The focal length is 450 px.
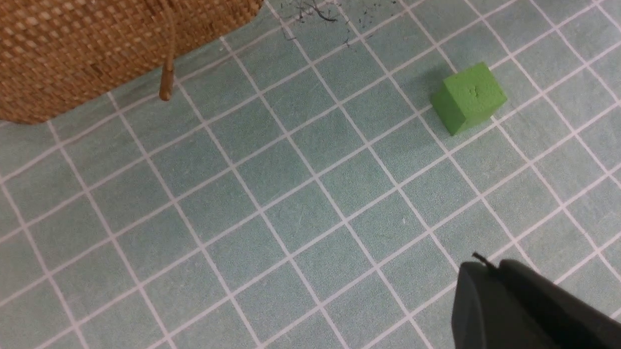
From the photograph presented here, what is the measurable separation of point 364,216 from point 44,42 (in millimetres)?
236

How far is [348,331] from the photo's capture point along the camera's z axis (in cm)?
31.2

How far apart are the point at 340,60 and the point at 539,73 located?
169 mm

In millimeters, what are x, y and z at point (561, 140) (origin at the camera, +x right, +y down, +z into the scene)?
(203, -27, 364)

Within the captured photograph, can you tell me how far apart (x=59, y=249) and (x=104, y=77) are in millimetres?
127

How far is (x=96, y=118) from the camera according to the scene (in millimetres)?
353

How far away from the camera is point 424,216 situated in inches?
13.38

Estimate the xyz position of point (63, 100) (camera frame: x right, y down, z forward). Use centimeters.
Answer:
(-17.8, -5.3, 32.9)

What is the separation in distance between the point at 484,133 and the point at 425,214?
0.085 metres

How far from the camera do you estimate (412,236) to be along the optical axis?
335mm

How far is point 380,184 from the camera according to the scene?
0.347 metres

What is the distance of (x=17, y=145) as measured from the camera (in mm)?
345

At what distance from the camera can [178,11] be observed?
0.997 feet

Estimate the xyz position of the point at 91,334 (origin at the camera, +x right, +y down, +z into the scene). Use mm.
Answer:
(-148, 108, 307)

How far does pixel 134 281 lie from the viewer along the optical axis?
318 mm

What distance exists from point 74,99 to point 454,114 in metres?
0.281

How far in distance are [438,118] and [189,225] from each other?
21.3 cm

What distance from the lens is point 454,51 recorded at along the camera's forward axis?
386 millimetres
